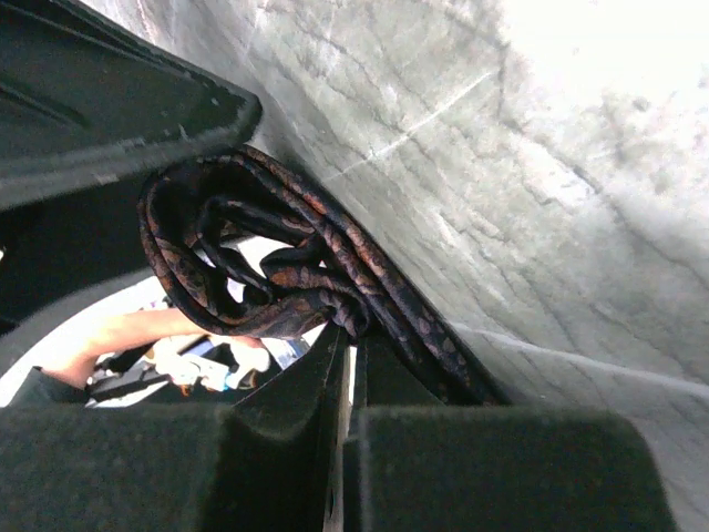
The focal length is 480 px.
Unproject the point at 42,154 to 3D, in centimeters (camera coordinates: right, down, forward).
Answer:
(-6.4, -2.3, 10.0)

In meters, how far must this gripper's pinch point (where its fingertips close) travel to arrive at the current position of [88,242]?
0.095

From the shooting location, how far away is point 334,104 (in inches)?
3.55

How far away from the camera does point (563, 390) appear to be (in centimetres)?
7.9

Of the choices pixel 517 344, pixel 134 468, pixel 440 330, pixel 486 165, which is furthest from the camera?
pixel 440 330

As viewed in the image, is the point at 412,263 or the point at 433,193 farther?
the point at 412,263

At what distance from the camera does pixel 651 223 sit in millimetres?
46

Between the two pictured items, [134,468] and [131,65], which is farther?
[131,65]

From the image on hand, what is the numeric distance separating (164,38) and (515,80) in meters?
0.160

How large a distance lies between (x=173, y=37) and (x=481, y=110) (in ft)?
0.459

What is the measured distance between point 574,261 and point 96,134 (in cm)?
9.7

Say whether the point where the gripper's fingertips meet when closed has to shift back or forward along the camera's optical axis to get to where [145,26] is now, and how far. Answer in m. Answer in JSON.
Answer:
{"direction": "forward", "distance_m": 0.036}

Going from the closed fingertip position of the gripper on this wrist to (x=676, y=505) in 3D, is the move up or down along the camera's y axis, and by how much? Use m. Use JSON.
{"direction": "down", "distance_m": 0.019}

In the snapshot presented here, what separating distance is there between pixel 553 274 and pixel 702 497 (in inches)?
1.48

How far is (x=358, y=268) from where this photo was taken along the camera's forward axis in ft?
0.378

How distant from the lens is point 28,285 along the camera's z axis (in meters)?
0.160

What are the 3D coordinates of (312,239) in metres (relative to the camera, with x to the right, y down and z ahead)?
(-0.011, -0.007, 0.127)

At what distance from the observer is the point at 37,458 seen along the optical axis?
3.2 cm

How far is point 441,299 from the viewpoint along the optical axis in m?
0.100

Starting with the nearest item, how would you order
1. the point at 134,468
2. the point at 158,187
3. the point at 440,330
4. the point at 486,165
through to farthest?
the point at 134,468 → the point at 486,165 → the point at 440,330 → the point at 158,187

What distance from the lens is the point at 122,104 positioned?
10.6 centimetres

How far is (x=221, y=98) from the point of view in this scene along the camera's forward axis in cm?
11.0

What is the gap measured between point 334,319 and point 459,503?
0.336ft

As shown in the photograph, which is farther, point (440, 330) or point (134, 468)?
point (440, 330)

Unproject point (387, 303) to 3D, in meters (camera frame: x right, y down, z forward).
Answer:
(0.008, 0.009, 0.113)

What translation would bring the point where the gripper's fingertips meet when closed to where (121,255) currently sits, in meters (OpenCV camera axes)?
(-0.079, -0.021, 0.014)
